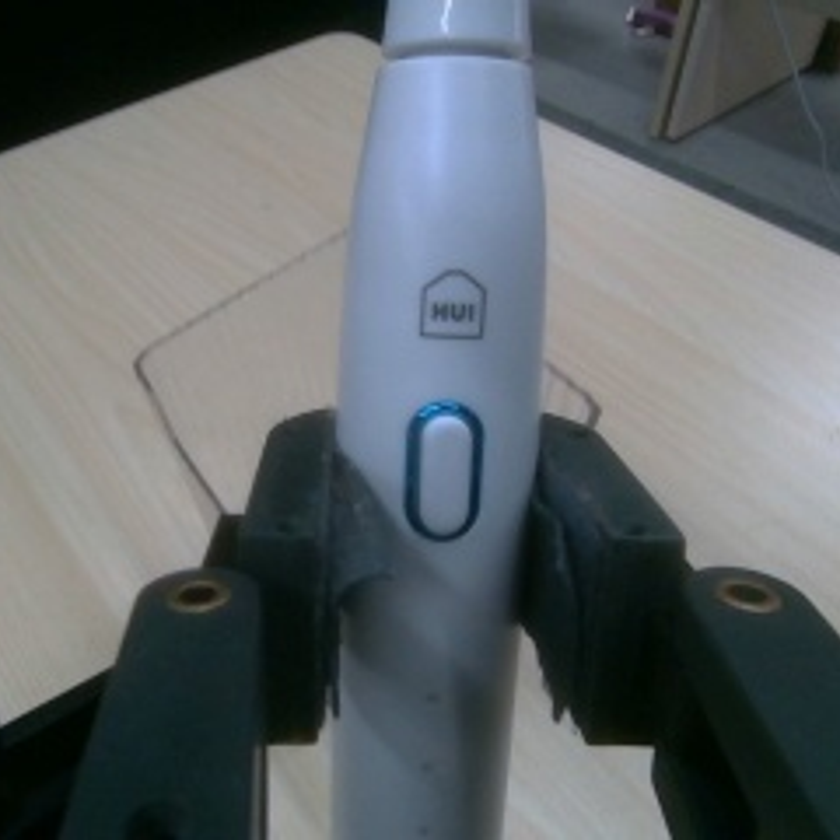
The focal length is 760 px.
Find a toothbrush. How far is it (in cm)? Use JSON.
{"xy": [446, 369], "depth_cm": 8.3}
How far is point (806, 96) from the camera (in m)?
1.755
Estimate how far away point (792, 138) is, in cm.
163.8
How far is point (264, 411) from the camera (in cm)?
27.9
